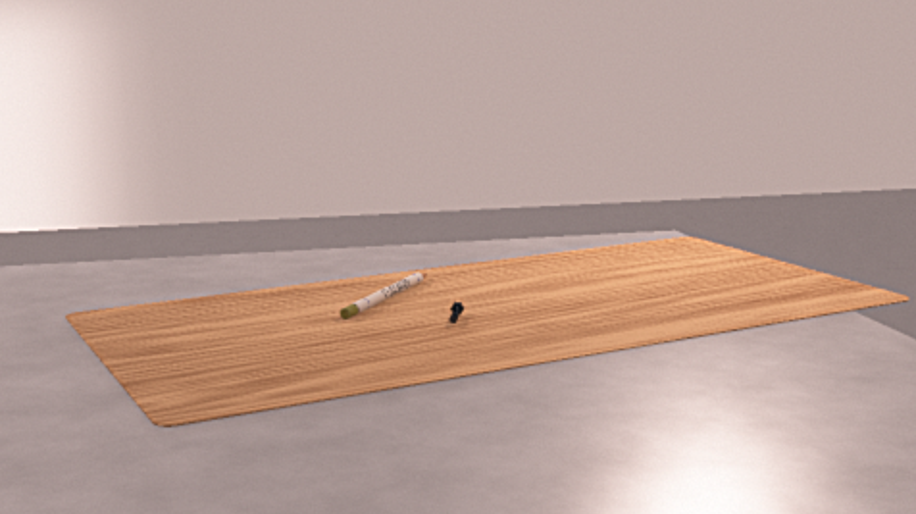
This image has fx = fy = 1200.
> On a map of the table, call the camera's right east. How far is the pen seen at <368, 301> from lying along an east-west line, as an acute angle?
66 deg.
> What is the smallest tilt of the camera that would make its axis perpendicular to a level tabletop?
77 deg.
